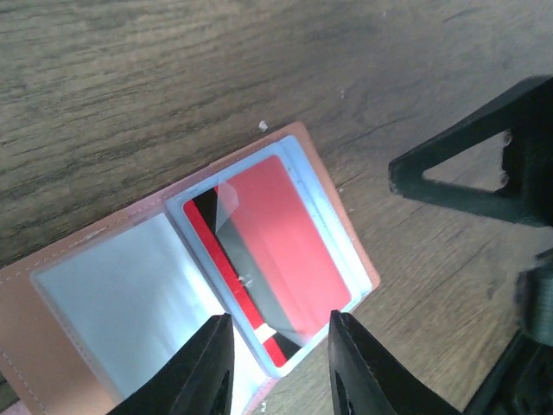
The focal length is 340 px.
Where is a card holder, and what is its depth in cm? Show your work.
Position in the image: (251, 238)
Edge pixels: (19, 394), (352, 226)
Size in the image = sqrt((352 - 19)**2 + (394 - 226)**2) = 373 px
Real size ~ 15.8 cm
Distance = focal length * real size / size in the image = 340 * 15.8 / 373 = 14.4 cm
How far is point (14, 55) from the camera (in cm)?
12.8
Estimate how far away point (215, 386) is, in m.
0.077
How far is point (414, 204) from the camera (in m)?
0.228
